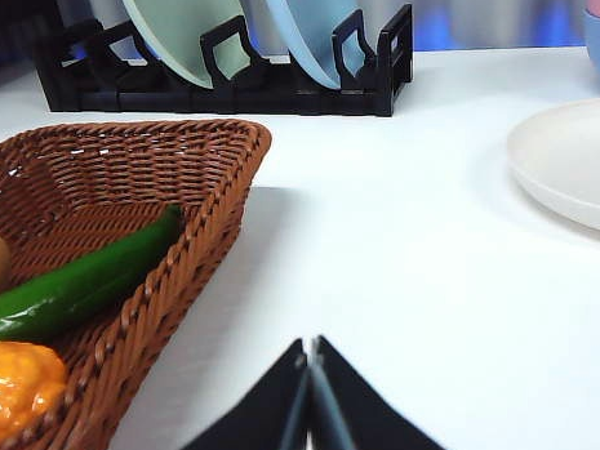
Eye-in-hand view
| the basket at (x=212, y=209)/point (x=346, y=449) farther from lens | the basket at (x=212, y=209) |
